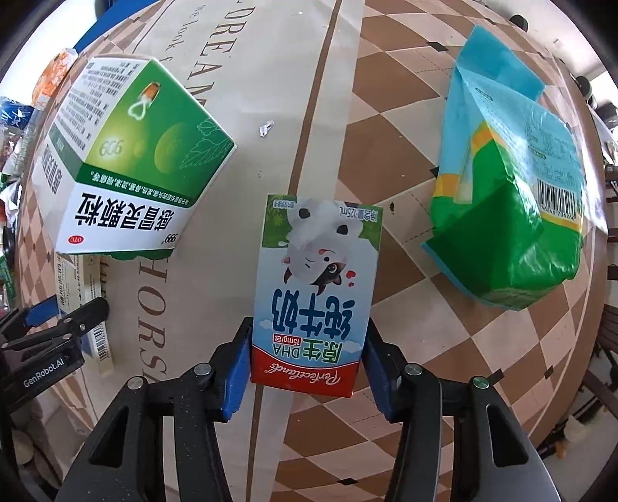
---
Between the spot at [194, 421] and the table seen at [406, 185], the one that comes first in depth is the spot at [194, 421].
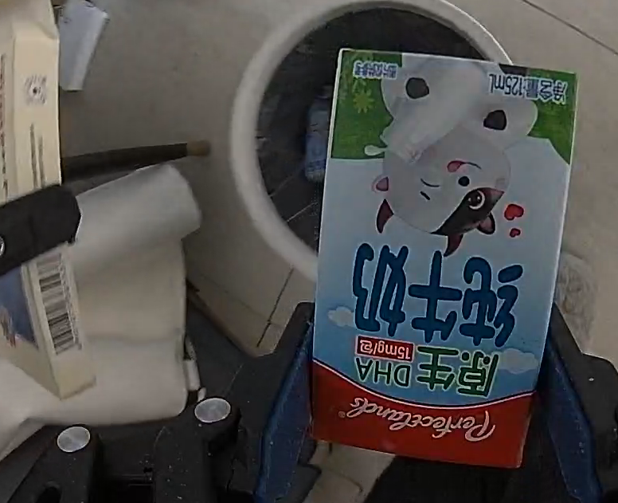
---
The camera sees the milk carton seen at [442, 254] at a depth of 3.7 inches.
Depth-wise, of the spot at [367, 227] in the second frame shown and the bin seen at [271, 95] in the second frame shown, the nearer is the spot at [367, 227] in the second frame shown.
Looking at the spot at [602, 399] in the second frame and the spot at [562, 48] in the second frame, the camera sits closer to the spot at [602, 399] in the second frame.
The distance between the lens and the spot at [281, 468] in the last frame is 3.3 inches.
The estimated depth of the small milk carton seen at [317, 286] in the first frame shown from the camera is 3.8 inches.
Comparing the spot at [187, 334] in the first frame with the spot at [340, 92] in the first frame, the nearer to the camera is the spot at [340, 92] in the first frame.
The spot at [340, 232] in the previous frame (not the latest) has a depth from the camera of 3.8 inches.
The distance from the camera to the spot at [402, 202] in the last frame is 3.8 inches.
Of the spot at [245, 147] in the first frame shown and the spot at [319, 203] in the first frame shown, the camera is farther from the spot at [245, 147] in the first frame shown.
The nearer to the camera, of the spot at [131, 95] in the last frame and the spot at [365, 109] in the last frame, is the spot at [365, 109] in the last frame.
